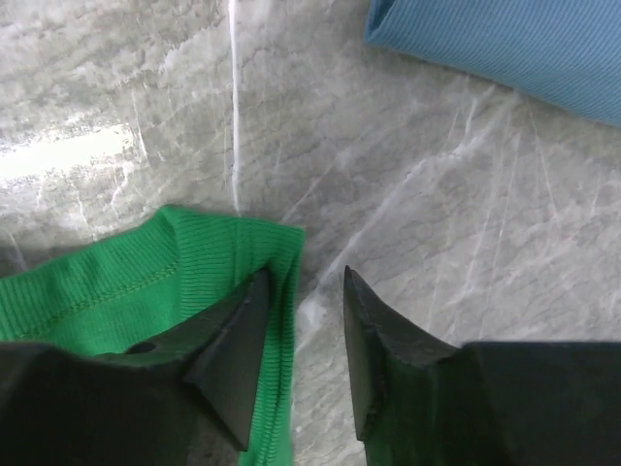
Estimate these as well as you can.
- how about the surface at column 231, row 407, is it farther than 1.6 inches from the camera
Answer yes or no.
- Yes.
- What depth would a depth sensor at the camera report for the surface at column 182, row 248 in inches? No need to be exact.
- 5 inches.
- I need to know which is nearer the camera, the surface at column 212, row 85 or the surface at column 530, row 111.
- The surface at column 212, row 85.
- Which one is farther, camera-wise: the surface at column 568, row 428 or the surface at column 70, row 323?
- The surface at column 70, row 323.
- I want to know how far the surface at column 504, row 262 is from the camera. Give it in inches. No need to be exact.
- 7 inches.
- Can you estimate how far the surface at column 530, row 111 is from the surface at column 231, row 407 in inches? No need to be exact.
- 7 inches.
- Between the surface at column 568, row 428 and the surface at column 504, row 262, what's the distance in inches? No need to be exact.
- 7 inches.
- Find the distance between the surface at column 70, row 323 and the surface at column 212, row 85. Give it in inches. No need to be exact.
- 4 inches.
